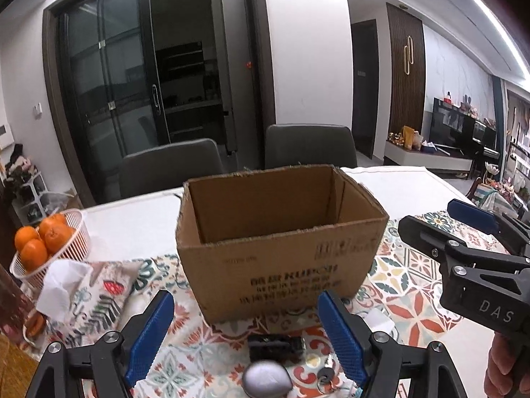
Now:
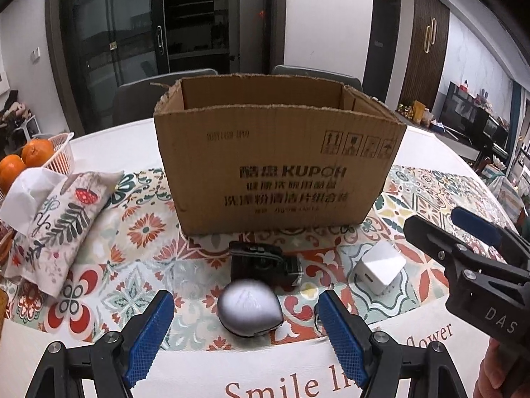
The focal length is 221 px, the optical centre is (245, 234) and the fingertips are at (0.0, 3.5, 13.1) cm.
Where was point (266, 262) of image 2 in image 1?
[277, 347]
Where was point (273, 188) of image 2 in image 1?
[278, 288]
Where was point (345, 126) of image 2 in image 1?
[334, 236]
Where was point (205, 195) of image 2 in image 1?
[223, 298]
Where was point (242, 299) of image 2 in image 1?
[260, 375]
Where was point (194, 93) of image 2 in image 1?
[202, 200]
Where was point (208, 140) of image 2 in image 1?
[223, 264]
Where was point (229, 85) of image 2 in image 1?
[232, 186]
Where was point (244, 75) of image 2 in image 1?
[244, 174]
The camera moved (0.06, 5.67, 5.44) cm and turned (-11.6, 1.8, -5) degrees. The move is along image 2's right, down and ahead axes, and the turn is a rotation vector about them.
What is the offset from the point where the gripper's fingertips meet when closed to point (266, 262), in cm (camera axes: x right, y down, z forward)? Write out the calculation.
In image 1: (277, 347)
Lens distortion: too large to triangulate
Depth ≈ 19.8 cm
Right of the camera = (x - centre x) · depth / focal length = (266 - 245) · 19.8 / 221 = 1.9 cm
Down from the camera = (y - centre y) · depth / focal length = (262 - 234) · 19.8 / 221 = 2.5 cm
Offset = (right, down, depth) - fingertips = (1.9, 2.5, 19.8) - (0.0, 3.5, 13.1) = (1.9, -1.0, 6.7) cm
Between the fingers? no
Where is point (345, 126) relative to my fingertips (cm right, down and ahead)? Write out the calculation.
In image 1: (334, 236)
Lens distortion: too large to triangulate
Depth ≈ 15.2 cm
Right of the camera ≈ 8.2 cm
Down from the camera ≈ -8.9 cm
Offset = (right, down, depth) - fingertips = (8.2, -8.9, 15.2) - (0.0, 3.5, 13.1) = (8.2, -12.4, 2.1) cm
Between the fingers? no
